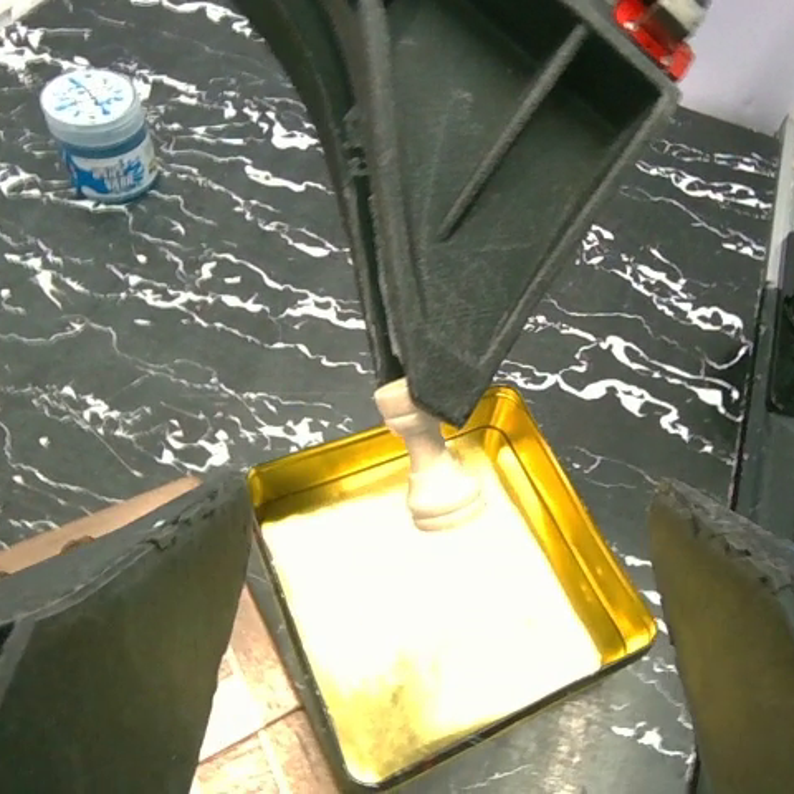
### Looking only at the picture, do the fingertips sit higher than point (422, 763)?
yes

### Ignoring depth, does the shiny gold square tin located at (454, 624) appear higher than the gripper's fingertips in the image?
no

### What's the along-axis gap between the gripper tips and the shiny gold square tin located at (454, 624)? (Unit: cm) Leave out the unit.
7.8

